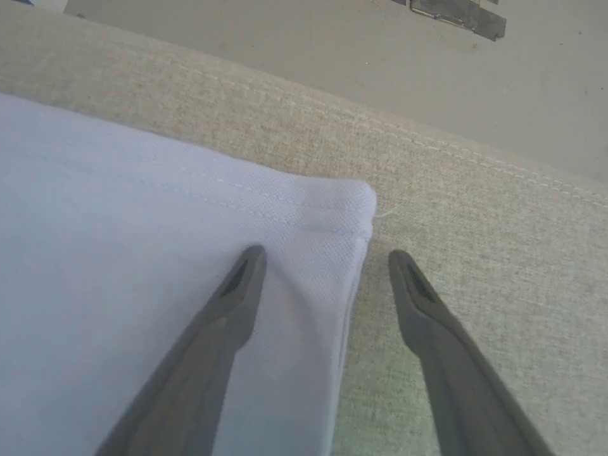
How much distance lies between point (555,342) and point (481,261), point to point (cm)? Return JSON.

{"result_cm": 4}

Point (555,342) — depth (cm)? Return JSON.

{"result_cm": 12}

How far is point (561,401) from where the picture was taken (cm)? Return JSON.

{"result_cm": 12}

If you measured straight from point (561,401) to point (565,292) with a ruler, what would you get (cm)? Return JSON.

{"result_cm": 4}

